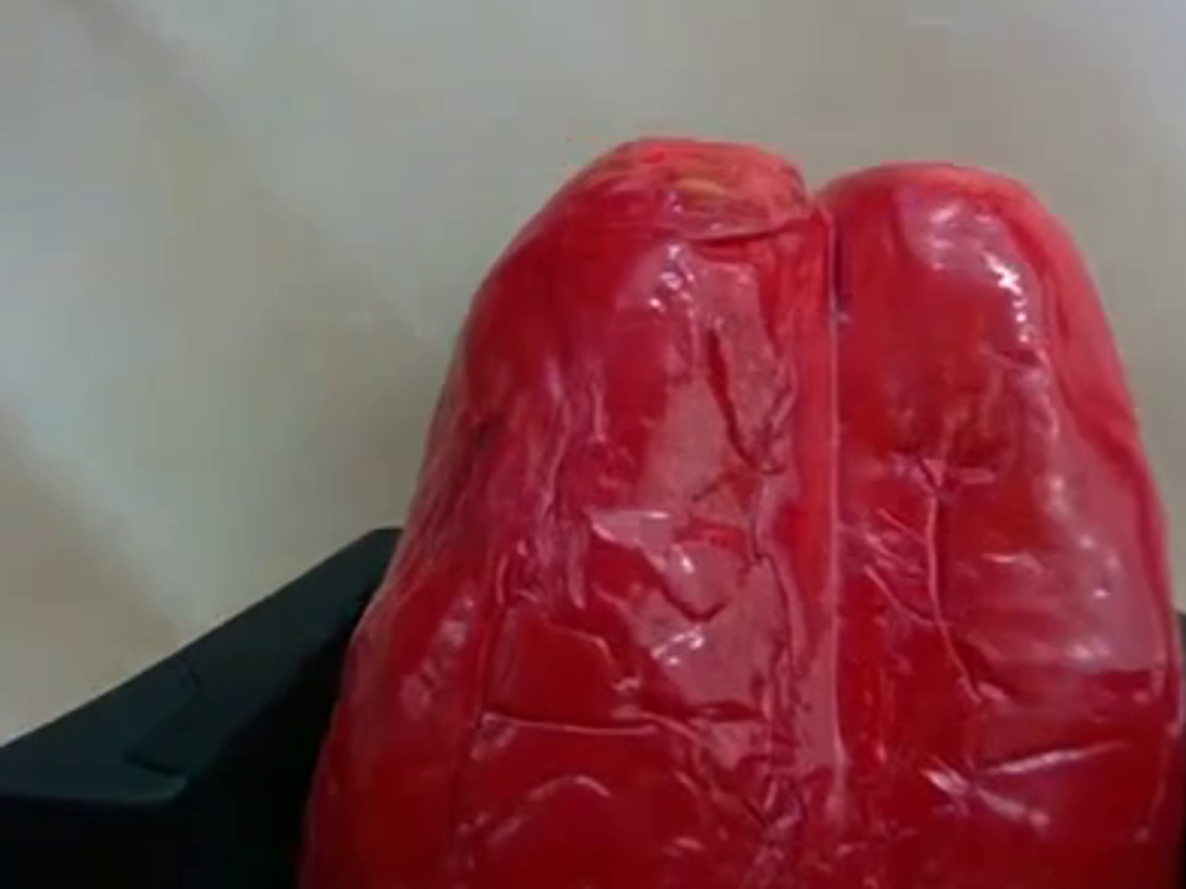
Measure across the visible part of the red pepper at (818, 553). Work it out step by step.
Actual size ≈ 5.5 cm
Opposite edges: (400, 553), (1163, 553)
Size in the image = 1163 − 400 = 763 px
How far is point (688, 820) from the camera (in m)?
0.062
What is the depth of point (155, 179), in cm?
12.1
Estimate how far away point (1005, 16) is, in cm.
10.7
